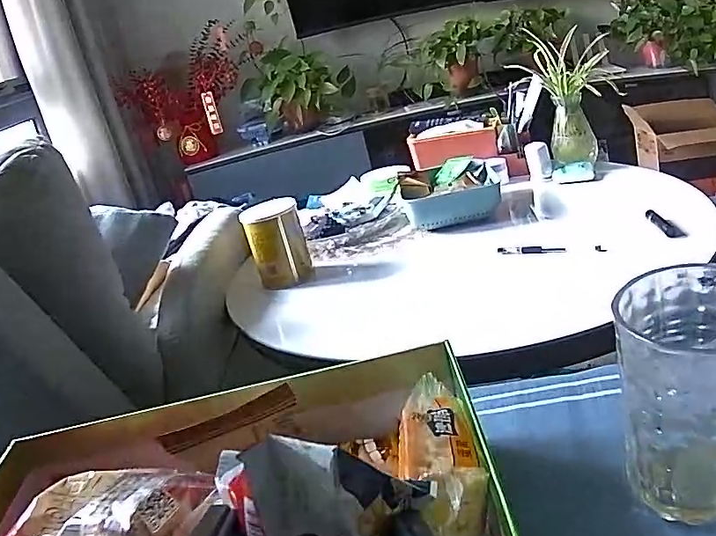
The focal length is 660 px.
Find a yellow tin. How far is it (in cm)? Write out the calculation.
Position in the image: (276, 243)
Opposite edges: (250, 252), (305, 235)
Size in the image = √((305 − 250)² + (252 − 235)²) = 58 px
Physical size ≈ 8.2 cm
Depth = focal length × physical size / size in the image = 660 × 8.2 / 58 = 93.3 cm
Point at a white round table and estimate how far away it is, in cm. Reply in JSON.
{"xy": [485, 282], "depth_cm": 77.5}
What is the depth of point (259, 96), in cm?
229.9
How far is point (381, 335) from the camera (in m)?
0.729
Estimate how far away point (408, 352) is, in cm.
34.9
